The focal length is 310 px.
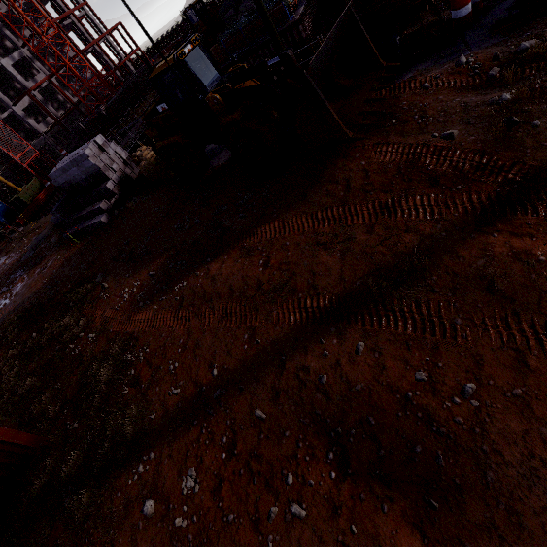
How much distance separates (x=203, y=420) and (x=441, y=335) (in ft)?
15.6

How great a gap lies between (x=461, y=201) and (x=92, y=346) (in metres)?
11.2

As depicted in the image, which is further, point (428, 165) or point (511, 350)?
point (428, 165)

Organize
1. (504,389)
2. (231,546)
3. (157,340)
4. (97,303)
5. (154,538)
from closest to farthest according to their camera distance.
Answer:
(504,389) < (231,546) < (154,538) < (157,340) < (97,303)

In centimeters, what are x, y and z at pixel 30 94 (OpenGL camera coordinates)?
(-2843, 2094, -3443)

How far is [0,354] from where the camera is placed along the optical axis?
13.6 metres

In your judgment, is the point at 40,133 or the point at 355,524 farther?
the point at 40,133

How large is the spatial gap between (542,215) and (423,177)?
247 cm

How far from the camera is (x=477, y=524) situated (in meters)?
3.86

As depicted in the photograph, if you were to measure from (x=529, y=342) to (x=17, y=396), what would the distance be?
545 inches

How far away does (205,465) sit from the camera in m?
5.87

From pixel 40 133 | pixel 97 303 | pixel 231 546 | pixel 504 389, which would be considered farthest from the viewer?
pixel 40 133

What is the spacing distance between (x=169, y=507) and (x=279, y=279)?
194 inches

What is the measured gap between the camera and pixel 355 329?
5.91 m

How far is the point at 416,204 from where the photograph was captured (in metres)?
6.86

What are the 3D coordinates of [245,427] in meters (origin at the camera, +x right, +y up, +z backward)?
(-0.54, -2.91, -5.98)

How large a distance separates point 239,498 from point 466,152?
8.23 metres

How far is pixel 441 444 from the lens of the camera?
4.41 meters

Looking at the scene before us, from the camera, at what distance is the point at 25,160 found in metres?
34.0

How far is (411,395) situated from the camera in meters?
4.83

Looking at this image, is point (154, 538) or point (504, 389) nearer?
point (504, 389)

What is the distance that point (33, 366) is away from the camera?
37.1 feet

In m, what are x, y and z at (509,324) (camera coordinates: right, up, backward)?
(3.47, -0.73, -4.76)
